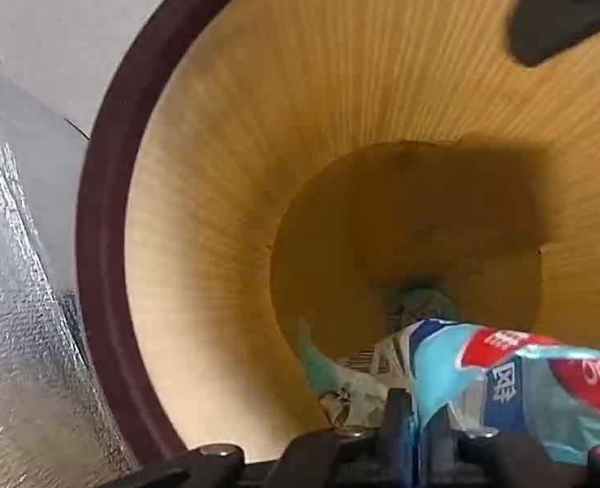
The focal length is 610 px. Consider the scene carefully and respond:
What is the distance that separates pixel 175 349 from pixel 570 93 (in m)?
0.202

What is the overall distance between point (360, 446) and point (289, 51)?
16.4cm

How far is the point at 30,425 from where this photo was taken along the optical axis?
0.790 ft

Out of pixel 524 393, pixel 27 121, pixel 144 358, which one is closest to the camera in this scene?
pixel 524 393

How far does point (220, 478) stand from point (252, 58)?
0.157 m

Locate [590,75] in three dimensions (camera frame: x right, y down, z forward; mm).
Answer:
(125, -76, 237)

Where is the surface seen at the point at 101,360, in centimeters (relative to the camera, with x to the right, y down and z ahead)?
(-5.6, 3.1, 16.1)

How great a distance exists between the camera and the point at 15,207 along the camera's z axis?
1.091ft

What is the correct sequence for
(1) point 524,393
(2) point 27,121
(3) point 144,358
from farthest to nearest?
1. (2) point 27,121
2. (3) point 144,358
3. (1) point 524,393

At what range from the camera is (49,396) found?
268 mm

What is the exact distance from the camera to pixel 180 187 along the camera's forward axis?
8.01 inches

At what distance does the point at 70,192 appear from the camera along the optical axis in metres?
0.457

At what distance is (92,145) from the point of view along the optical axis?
0.170m

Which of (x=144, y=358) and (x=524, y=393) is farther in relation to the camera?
(x=144, y=358)

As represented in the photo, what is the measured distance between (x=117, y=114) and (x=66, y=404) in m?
0.169

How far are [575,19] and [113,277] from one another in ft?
0.440

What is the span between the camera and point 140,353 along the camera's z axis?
0.171 metres

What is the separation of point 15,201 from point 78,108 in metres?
0.422

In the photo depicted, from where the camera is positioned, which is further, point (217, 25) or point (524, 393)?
point (217, 25)

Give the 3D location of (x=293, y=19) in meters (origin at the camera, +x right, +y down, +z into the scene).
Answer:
(-0.005, -0.081, 0.210)

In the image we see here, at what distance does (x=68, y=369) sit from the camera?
0.298 meters

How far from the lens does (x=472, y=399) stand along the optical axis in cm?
12.9
